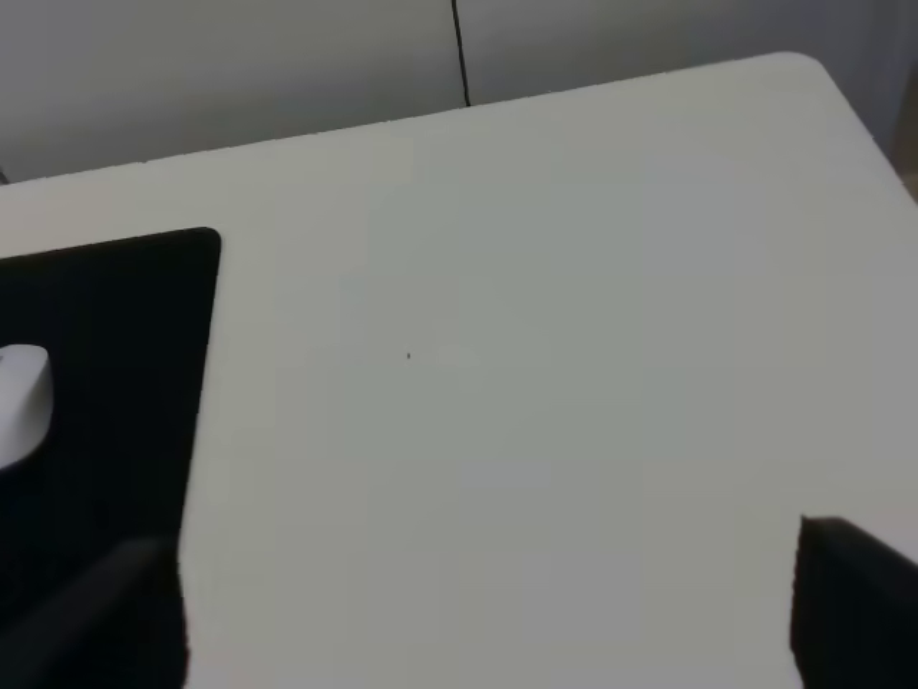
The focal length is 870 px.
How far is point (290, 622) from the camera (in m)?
0.429
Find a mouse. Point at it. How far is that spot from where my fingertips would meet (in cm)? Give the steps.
Where the fingertips would meet: pixel (480, 563), depth ≈ 12.0 cm
Mouse: pixel (26, 391), depth ≈ 50.8 cm
Ahead = object depth - fingertip depth = 50.8 - 12.0 = 38.8 cm
Right of the fingertips ≈ -25.3 cm
Down from the fingertips ≈ -0.4 cm
Total distance = sqrt(ahead^2 + right^2 + down^2) = sqrt(38.8^2 + (-25.3)^2 + (-0.4)^2) = 46.3 cm
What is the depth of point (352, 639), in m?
0.420
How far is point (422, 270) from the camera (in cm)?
57.2
